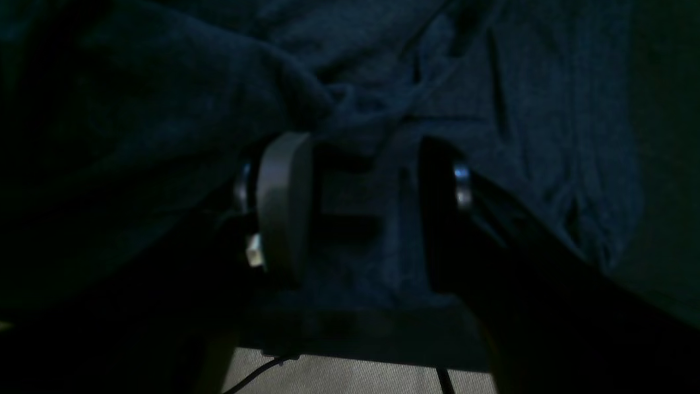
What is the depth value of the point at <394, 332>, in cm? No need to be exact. 18
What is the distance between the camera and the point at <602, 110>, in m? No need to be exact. 0.15
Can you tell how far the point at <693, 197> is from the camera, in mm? 158
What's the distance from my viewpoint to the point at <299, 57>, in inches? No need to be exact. 6
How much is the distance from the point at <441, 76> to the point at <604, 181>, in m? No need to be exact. 0.09
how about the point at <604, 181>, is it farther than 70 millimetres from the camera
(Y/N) Y.
